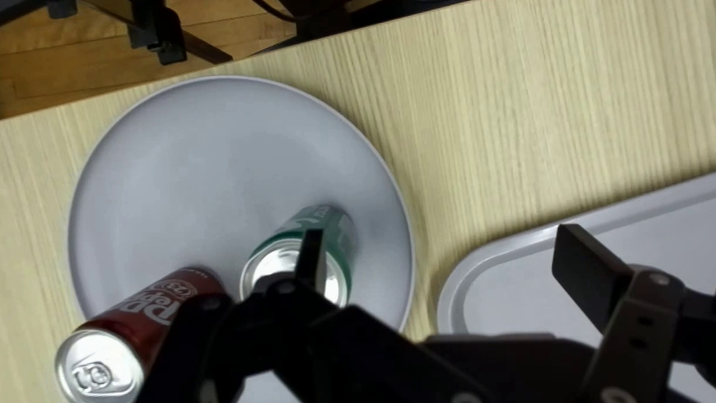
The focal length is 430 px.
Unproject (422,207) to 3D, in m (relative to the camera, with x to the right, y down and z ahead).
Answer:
(0.047, 0.004, 0.310)

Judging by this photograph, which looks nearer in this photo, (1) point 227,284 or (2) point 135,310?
(2) point 135,310

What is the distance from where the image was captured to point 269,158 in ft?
1.029

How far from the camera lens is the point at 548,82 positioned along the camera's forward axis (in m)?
0.290

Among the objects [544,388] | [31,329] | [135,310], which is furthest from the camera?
[31,329]

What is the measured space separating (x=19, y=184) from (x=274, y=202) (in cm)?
21.1

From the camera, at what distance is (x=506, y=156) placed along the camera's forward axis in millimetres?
299

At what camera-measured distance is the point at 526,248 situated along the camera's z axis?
29.2 cm

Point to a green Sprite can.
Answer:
(336,223)

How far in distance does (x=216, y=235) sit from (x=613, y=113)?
0.973ft

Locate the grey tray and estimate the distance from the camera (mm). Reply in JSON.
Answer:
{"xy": [526, 305], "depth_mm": 309}

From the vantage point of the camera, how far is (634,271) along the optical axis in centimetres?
11.9

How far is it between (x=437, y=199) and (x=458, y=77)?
8.7 centimetres

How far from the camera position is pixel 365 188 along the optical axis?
0.306m

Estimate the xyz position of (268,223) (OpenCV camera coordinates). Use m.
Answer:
(-0.068, 0.016, 0.321)

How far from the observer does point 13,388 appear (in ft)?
1.211

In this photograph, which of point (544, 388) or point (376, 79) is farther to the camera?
point (376, 79)

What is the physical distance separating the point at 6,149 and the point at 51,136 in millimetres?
41

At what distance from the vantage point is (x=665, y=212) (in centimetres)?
28.9
